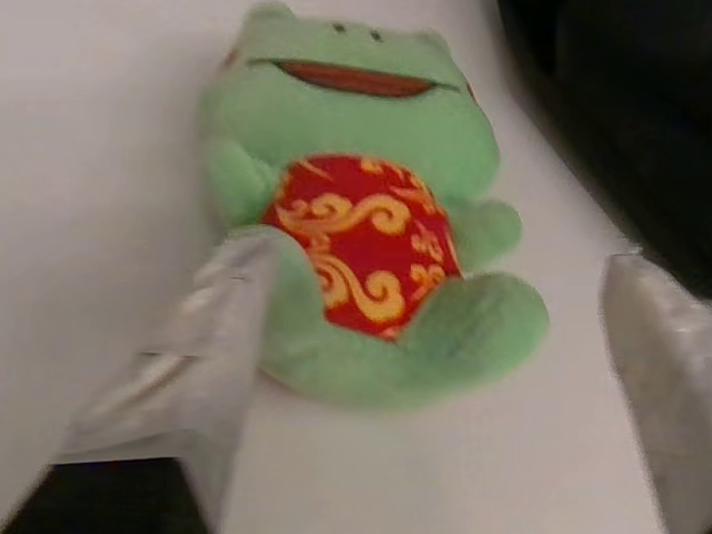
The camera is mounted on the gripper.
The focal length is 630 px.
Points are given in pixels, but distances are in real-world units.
### Kindly provide the distance between point (400, 144) and point (121, 187). Tell me briefly.
The straight-line distance between point (400, 144) and point (121, 187) is 5.5 inches.

### Between point (366, 249) and point (386, 328), what's the distance? Tell me briefly.
Point (366, 249) and point (386, 328) sit about 1.0 inches from each other.

### Which one is deeper in the image, point (191, 200) or point (366, 249)? Answer in a sentence.
Depth comparison of point (366, 249) and point (191, 200): the farther is point (191, 200).

### Pick the farther one: point (121, 187) or point (386, 328). Answer in a sentence.
Between point (121, 187) and point (386, 328), the more distant from the lens is point (121, 187).

### Depth of point (97, 377) from the viewer? Tell me briefly.
Measured from the camera, point (97, 377) is 9.2 inches away.

### what is distance of point (346, 486) to the camera
Tell me briefly.
The distance from the camera to point (346, 486) is 9.0 inches.

### i need the depth for point (400, 144)
Tell me briefly.
Along the camera's viewing axis, point (400, 144) is 9.4 inches out.

